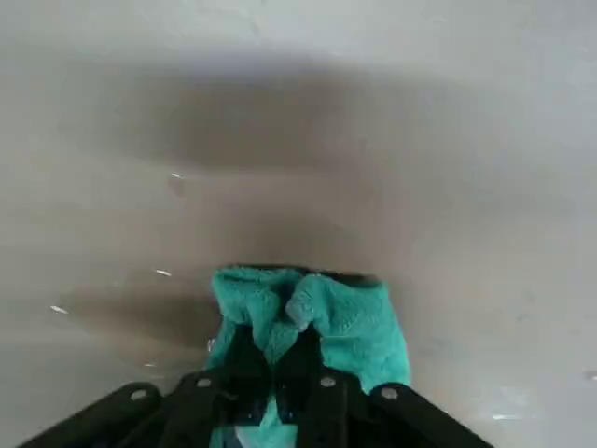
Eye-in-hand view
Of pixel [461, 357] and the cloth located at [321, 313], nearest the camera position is the cloth located at [321, 313].
